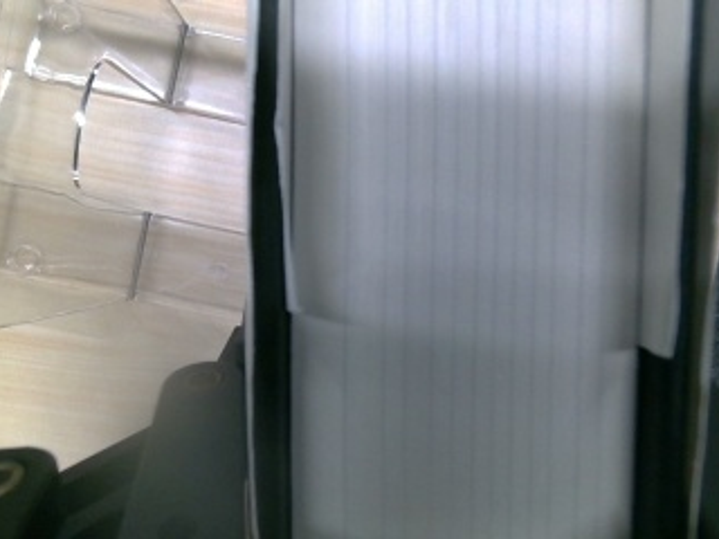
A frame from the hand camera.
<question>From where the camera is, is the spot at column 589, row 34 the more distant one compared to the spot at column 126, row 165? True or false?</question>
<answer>False</answer>
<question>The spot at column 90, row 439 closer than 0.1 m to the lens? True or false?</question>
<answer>False</answer>
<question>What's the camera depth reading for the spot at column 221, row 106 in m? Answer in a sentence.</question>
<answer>I'd say 0.249 m.</answer>
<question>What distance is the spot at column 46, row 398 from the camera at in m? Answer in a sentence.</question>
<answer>The depth is 0.258 m.</answer>
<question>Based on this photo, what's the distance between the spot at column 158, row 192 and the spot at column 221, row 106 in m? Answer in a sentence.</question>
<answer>My estimate is 0.054 m.</answer>
